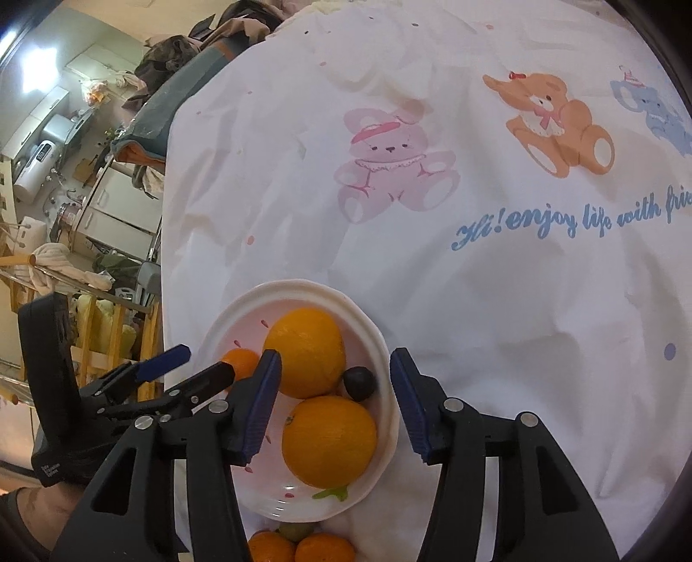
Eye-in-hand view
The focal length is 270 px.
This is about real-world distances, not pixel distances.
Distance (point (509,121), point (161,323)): 1.568 m
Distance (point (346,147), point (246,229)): 0.140 m
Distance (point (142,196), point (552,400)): 2.832 m
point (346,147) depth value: 0.242 m
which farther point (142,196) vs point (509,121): Point (142,196)
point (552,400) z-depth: 0.098 m
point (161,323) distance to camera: 1.227 m
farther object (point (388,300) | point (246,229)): Point (246,229)
